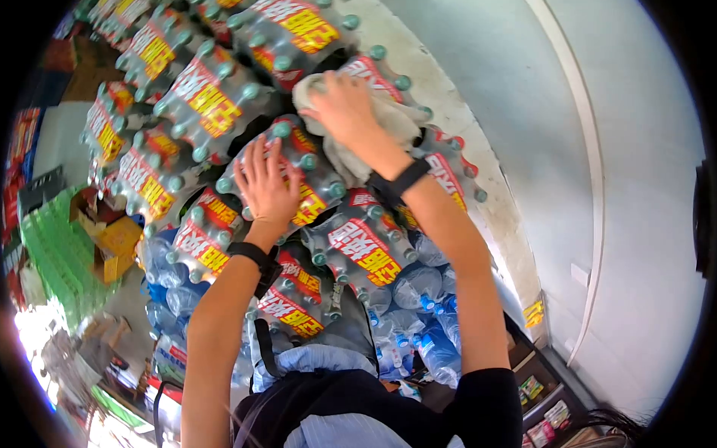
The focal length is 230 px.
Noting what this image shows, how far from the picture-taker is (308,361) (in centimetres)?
37.9

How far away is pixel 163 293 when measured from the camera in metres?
0.824

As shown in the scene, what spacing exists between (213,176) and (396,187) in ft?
1.272

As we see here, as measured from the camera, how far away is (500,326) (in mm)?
211

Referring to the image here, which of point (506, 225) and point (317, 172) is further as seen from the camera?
point (506, 225)

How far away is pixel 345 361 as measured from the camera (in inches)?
15.51

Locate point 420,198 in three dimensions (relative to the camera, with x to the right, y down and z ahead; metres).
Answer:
(0.078, -0.031, 0.285)

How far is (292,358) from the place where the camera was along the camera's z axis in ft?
1.229

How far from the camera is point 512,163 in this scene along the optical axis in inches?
23.45

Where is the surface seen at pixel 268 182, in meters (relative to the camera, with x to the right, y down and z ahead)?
(-0.134, -0.061, 0.327)

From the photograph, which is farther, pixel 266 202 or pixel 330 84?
pixel 266 202

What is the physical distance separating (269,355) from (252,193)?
0.307 meters

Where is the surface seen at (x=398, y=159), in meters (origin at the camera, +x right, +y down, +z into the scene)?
(0.050, -0.081, 0.285)

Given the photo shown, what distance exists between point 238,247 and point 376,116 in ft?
0.874

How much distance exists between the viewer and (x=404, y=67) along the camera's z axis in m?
0.489

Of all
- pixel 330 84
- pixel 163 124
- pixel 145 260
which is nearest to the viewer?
pixel 330 84

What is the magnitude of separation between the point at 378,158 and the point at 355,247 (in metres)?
0.195

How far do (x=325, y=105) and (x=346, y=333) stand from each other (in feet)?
1.626

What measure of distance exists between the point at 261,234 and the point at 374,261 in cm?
22.4

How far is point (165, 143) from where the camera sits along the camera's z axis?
0.321 metres

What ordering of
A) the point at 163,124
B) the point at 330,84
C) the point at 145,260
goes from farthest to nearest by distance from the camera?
the point at 145,260, the point at 163,124, the point at 330,84

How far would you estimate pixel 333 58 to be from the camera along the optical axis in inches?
13.99

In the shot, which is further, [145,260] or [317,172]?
[145,260]
